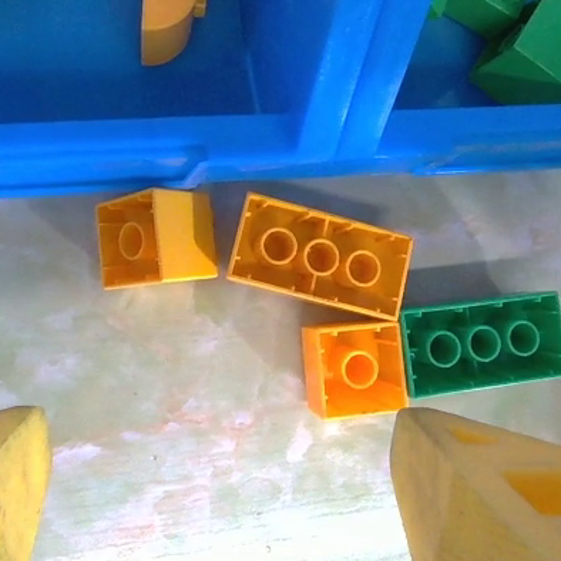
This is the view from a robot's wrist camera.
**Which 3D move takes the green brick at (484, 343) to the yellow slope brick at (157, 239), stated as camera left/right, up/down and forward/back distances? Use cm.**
left: 12.1, up: 4.0 and back: 2.2

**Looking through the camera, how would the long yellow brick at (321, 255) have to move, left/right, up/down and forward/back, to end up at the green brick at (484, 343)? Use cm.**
right: 6.2, down: 3.3 and forward: 0.3

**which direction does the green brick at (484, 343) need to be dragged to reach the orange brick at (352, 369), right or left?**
left

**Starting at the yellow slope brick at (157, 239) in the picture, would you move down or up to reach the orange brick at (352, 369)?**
down

